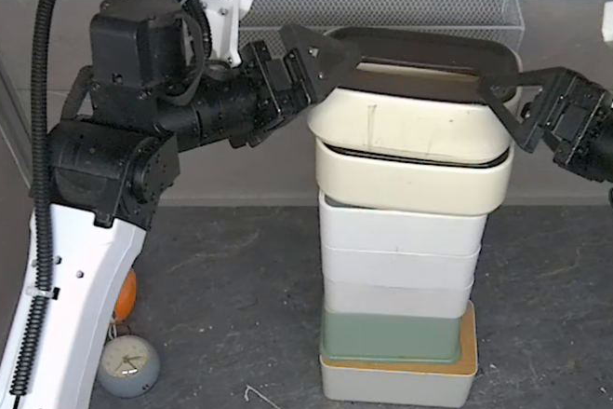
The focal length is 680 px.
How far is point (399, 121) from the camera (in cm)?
60.6
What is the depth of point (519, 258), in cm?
115.4
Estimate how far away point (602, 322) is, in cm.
107.8
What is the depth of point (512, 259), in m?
1.153
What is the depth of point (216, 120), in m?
0.545
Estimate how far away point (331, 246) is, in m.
0.749
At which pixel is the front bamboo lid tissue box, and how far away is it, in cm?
(347, 269), 78.1 cm
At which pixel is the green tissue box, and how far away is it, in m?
(345, 335), 0.885 m
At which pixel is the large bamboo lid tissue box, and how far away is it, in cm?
(411, 384), 93.2 cm
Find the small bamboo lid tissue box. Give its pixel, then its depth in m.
(366, 298), 0.827 m
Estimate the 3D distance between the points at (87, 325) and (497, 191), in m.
0.410
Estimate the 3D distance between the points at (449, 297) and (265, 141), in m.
0.307
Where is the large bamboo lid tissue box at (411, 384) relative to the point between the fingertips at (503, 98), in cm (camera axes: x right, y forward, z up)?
-5.1, 32.5, -31.4
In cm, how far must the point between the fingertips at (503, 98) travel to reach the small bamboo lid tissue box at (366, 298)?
31.4
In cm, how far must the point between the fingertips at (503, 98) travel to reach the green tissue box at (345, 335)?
39.6
